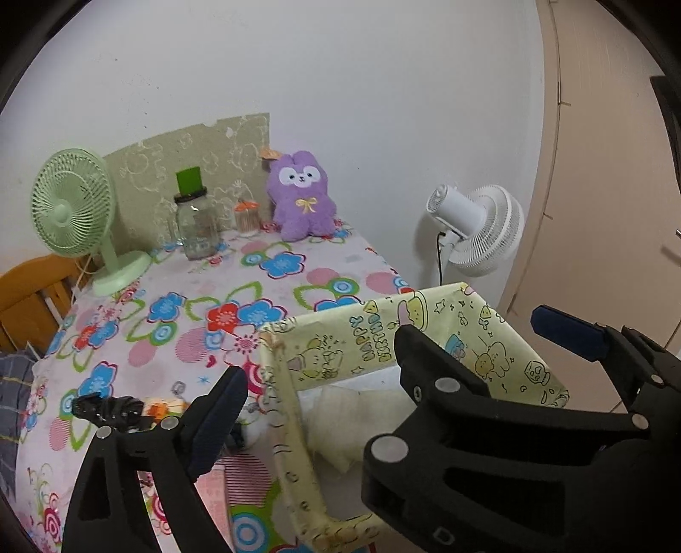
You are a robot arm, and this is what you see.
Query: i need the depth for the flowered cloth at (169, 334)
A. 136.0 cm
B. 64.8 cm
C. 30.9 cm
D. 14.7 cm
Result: C
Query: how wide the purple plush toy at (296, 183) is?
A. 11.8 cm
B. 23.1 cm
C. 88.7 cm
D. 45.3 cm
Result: A
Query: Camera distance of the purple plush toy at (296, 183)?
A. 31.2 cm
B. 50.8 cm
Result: B
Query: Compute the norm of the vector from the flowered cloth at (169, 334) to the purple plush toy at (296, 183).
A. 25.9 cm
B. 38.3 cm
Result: B
